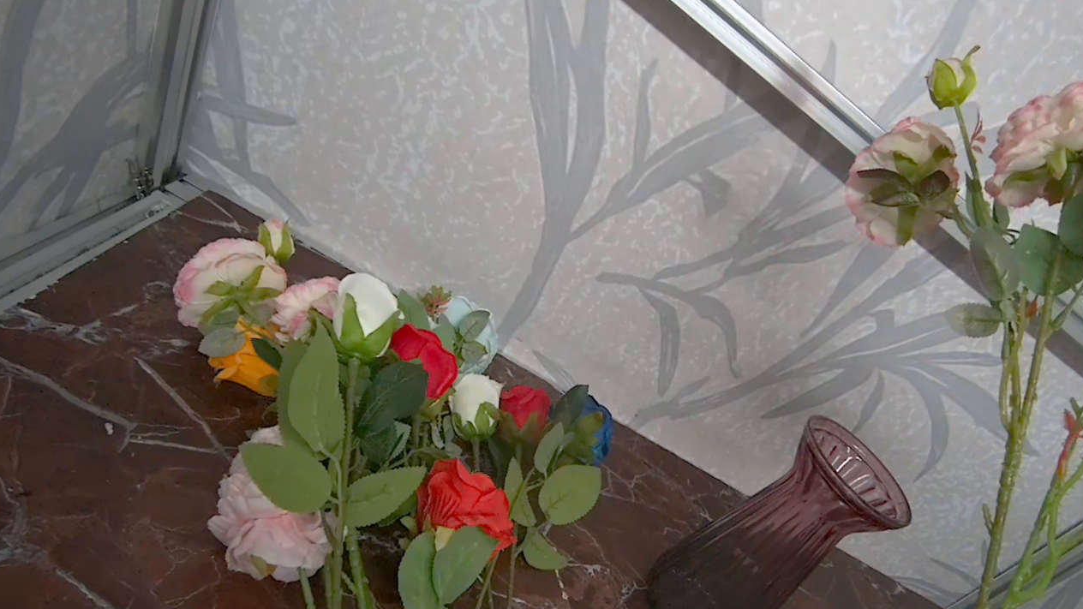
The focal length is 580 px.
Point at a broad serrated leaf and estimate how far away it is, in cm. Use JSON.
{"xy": [289, 474], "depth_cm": 31.8}
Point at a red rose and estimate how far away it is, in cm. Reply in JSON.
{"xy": [420, 349], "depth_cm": 43.2}
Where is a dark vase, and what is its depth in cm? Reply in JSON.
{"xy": [734, 570], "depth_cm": 47.2}
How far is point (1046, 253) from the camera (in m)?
0.32
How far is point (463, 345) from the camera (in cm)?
56.9
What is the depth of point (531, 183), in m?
0.61
